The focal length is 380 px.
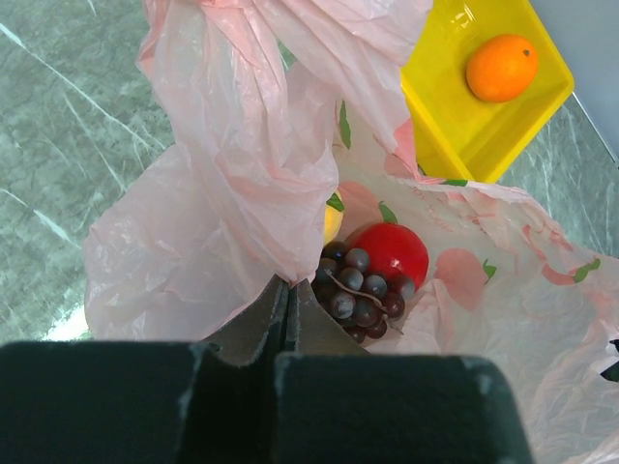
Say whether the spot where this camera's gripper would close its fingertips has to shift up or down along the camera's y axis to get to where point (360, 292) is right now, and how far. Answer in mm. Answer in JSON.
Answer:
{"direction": "down", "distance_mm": 27}

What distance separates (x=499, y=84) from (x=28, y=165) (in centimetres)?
48.3

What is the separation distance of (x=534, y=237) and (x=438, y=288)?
0.09 m

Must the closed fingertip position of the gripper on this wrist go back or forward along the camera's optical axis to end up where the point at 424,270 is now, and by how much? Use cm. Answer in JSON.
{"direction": "forward", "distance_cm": 16.9}

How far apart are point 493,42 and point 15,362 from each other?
53.0 centimetres

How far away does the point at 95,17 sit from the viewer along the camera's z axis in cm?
32.3

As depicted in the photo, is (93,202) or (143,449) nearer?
(143,449)

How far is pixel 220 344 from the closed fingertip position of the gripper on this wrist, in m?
0.07

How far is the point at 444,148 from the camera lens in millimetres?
380

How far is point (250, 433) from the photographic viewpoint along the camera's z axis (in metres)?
0.06

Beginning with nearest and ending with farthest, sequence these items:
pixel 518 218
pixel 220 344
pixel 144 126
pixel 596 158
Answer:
pixel 220 344
pixel 518 218
pixel 144 126
pixel 596 158

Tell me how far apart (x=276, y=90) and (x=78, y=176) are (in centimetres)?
24.2

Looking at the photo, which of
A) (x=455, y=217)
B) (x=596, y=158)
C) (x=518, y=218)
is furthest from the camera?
(x=596, y=158)

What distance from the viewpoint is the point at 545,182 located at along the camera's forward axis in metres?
0.53

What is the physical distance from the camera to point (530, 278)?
0.28 m

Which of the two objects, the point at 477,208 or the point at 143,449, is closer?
the point at 143,449

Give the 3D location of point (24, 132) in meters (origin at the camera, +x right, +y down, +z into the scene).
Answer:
(-0.223, -0.080, 0.294)

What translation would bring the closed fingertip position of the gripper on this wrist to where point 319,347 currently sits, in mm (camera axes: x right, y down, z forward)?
(8, 6, -71)

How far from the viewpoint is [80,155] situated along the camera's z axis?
0.31 m

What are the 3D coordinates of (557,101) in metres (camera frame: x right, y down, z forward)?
(0.306, -0.162, 0.459)

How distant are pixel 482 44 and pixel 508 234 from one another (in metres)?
0.30

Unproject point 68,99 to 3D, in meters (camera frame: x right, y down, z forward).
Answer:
(-0.198, -0.112, 0.308)

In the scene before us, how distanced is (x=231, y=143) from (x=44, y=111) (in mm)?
253

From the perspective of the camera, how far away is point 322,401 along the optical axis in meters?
0.03

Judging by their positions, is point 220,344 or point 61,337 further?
point 61,337

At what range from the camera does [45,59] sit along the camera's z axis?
0.30 meters

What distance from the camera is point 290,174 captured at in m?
0.14
